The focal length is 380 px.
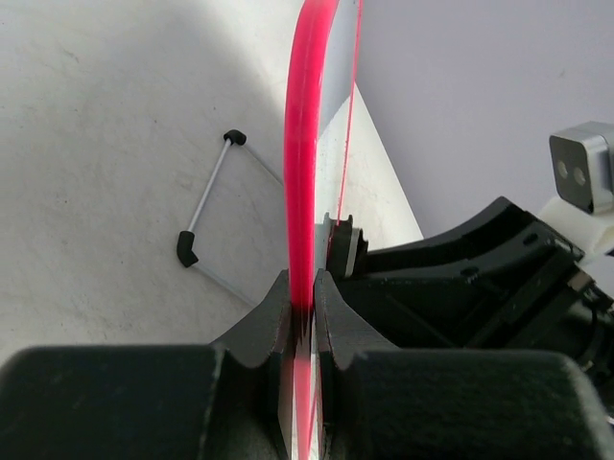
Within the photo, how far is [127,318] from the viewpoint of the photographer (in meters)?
0.219

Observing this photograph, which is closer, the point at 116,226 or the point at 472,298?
the point at 472,298

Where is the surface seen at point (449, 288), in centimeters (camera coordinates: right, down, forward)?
(7.4, 2.8, 20.0)

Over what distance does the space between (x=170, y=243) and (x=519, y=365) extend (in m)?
0.256

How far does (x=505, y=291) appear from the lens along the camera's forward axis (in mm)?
192

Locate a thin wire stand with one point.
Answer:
(187, 249)

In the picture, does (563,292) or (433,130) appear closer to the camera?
(563,292)

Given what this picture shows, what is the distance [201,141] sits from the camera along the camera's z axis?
1.057 feet

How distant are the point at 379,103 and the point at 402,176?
0.170 m

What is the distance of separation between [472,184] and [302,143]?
79.2 centimetres

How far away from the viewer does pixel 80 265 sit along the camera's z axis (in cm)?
20.7

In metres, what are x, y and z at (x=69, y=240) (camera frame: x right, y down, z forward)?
(-0.134, 0.002, 0.207)

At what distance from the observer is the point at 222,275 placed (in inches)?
11.53

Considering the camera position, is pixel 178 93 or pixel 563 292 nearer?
pixel 563 292

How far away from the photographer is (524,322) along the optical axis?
194mm

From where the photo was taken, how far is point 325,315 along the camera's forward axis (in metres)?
0.097

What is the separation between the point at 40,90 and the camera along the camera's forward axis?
222 mm
